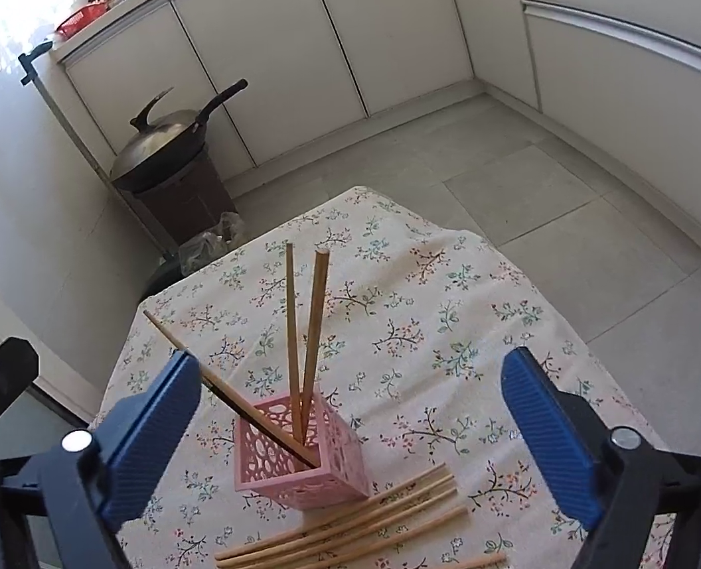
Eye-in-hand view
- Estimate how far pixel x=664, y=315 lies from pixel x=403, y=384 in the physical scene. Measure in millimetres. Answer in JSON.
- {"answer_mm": 525}
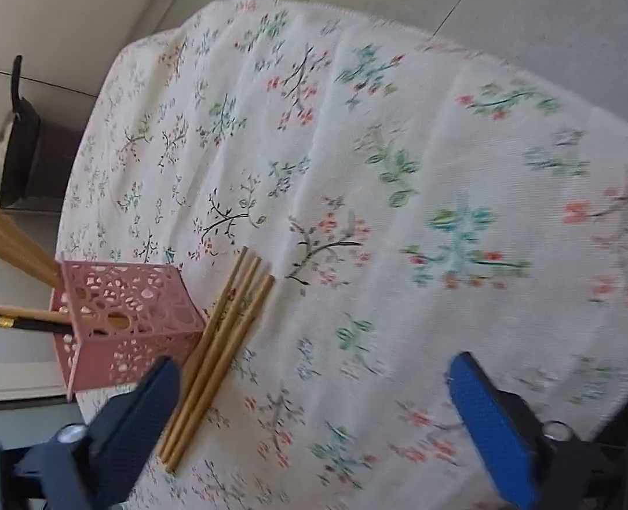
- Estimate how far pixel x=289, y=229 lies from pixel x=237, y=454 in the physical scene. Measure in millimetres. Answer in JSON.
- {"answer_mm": 167}
